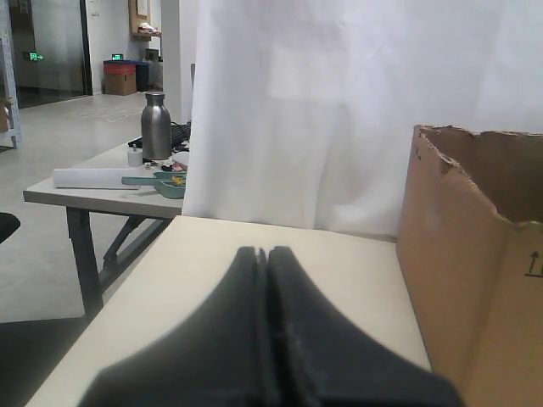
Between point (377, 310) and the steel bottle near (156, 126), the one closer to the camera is point (377, 310).
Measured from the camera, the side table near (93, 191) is 101.8 centimeters away.
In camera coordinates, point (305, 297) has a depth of 9.0 centimeters.
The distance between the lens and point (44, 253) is 205.2 centimeters.
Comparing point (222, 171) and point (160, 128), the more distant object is point (160, 128).
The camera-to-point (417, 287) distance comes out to 50.1 centimeters.
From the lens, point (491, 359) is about 32.2 centimeters away.
